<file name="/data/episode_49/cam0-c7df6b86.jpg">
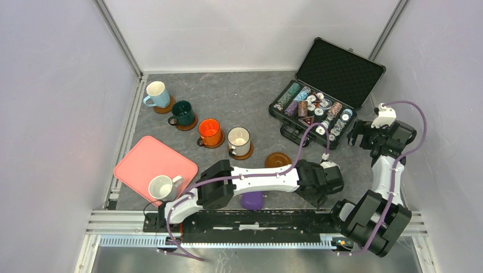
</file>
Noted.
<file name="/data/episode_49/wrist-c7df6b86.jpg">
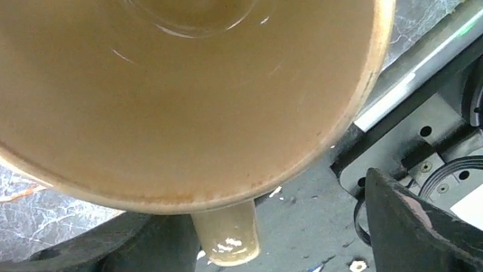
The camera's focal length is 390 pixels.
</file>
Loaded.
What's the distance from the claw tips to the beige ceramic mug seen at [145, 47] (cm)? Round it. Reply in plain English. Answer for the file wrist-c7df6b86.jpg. The distance separating the beige ceramic mug seen at [145, 47] from the fingertips is 7 centimetres.
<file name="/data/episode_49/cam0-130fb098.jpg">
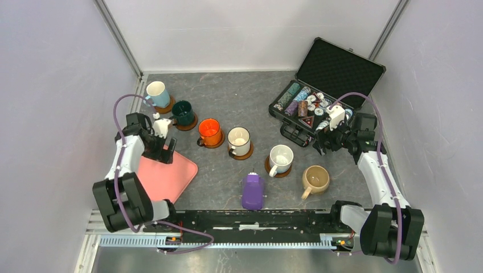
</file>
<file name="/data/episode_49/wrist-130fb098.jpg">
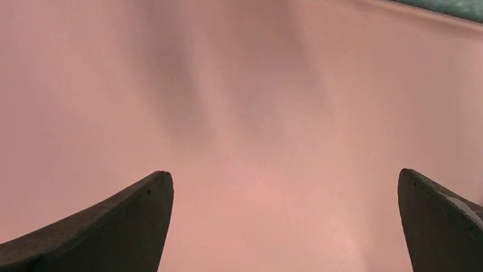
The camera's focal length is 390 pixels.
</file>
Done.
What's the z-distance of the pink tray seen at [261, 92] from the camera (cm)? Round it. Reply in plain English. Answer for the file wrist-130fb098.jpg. The pink tray seen at [261, 92] is at a depth of 19 centimetres.
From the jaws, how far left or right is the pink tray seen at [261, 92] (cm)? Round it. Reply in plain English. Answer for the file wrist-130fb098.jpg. Seen from the wrist camera, the pink tray seen at [261, 92] is offset from the fingertips by 1 centimetre to the left.
